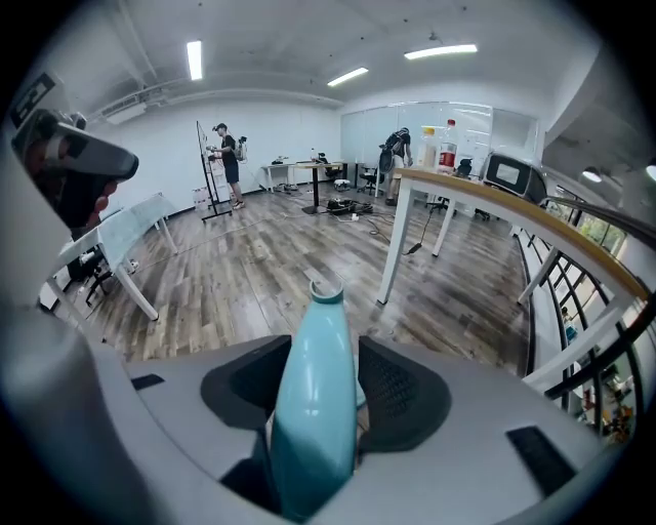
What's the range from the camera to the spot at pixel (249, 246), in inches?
~62.8 in
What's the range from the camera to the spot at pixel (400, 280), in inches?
~44.2 in
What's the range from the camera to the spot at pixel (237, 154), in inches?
~90.7 in
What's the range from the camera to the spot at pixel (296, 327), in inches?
~32.7 in
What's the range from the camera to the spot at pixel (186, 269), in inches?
~50.0 in
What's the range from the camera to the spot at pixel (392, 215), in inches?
~92.6 in
